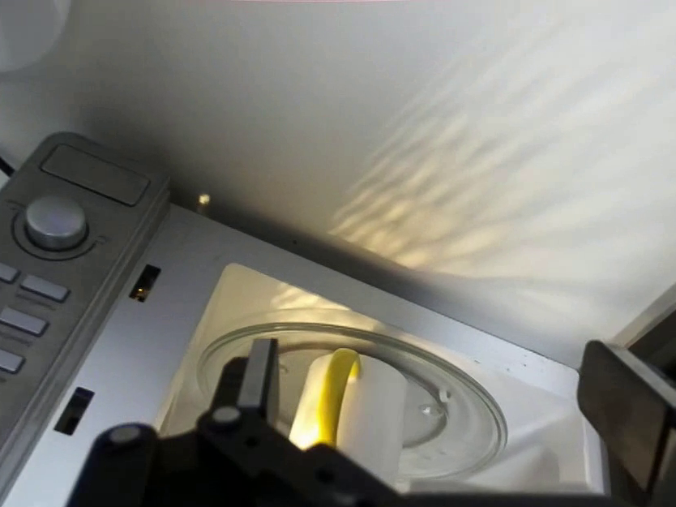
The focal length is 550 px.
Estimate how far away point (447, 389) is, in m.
0.427
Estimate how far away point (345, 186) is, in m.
0.355
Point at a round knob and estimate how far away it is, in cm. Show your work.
Position in the image: (57, 225)
Edge pixels: (56, 196), (56, 251)
Apparent size = 251 − 196 = 55 px
Real size ≈ 3.1 cm
Depth = focal length × real size ÷ apparent size = 550 × 3.1 ÷ 55 = 31.0 cm
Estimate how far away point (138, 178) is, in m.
0.349
